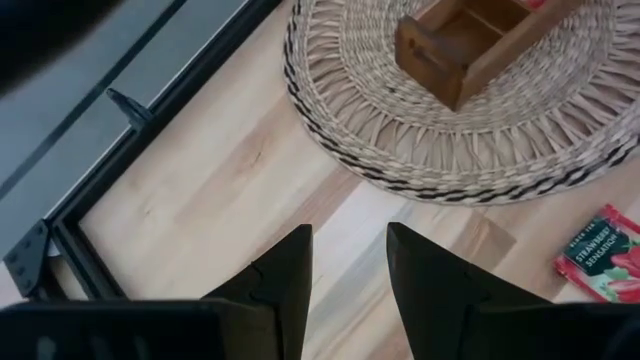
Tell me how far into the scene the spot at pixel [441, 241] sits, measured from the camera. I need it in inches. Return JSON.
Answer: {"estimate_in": 10.8}
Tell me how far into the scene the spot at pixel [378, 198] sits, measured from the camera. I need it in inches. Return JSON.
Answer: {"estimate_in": 11.7}
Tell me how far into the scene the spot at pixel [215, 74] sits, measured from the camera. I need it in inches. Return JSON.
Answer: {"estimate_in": 15.1}
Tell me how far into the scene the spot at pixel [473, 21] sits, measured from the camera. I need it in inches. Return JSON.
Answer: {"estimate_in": 11.9}
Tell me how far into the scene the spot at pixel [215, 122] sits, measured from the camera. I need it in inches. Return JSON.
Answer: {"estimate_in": 14.4}
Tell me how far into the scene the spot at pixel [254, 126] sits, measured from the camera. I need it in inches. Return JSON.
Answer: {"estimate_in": 13.8}
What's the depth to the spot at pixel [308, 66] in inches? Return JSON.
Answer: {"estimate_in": 13.8}
